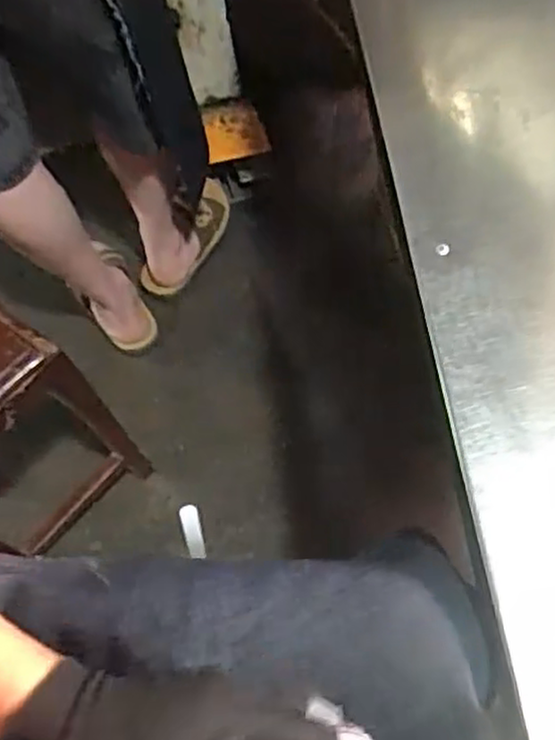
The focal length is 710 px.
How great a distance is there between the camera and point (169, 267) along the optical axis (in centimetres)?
137.3

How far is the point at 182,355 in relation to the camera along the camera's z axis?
1.418 meters

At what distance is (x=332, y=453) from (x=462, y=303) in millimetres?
808

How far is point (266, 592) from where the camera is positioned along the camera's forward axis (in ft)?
1.442

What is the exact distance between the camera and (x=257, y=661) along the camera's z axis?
1.344 feet

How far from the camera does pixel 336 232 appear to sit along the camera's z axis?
149.6 centimetres

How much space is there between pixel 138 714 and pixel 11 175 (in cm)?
83.3

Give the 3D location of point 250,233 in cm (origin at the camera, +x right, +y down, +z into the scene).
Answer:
(-3.5, -26.1, 151.9)

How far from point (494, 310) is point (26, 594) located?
0.366 meters

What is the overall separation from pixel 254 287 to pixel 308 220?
0.610 ft

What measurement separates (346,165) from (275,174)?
14.4 centimetres

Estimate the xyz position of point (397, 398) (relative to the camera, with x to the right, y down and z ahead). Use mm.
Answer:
(230, 58, 1304)

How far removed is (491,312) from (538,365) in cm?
5.4

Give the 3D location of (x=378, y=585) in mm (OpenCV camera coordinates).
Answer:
(63, 134, 419)

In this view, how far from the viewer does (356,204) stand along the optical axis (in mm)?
1493

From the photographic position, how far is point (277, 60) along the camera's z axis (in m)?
1.606

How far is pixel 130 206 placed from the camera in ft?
4.286

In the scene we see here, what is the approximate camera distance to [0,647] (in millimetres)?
369
